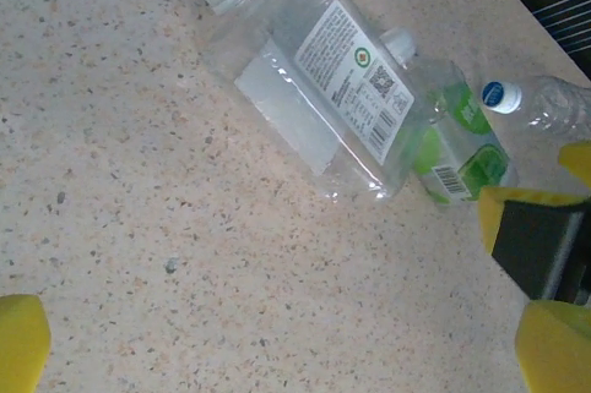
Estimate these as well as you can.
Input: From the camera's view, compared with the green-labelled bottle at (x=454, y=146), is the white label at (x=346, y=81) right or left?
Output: left
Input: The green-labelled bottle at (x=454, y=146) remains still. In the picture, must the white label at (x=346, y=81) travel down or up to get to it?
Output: down
